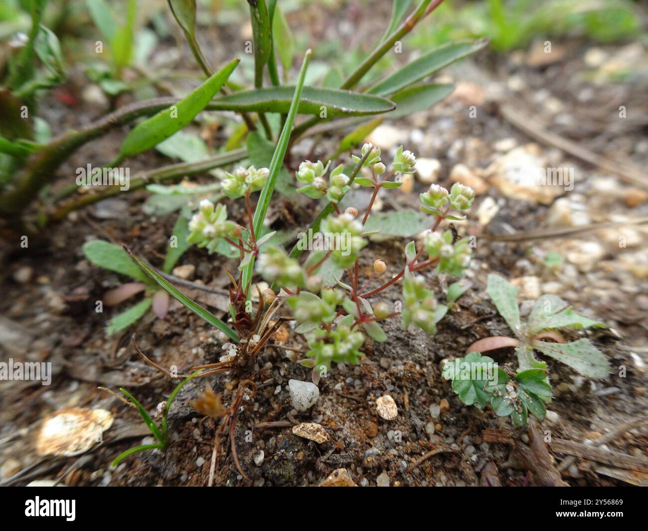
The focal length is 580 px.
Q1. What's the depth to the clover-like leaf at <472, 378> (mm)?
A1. 87

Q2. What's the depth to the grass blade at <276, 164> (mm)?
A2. 86

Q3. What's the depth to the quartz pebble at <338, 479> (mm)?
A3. 82

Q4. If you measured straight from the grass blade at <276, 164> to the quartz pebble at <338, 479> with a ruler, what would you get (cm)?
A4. 4.6

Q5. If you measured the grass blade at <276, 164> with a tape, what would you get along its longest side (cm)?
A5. 3.6

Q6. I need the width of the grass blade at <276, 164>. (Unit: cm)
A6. 0.2

